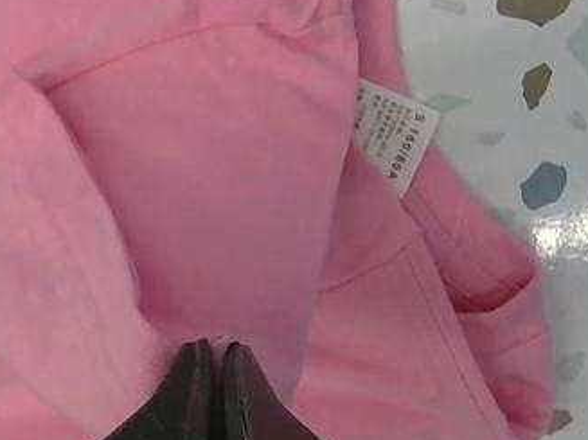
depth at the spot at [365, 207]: 23.8 cm
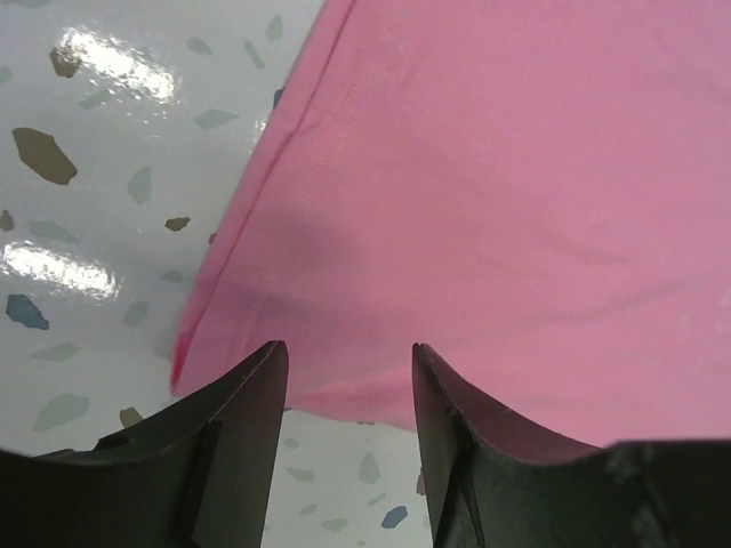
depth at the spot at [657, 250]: 27.1 cm
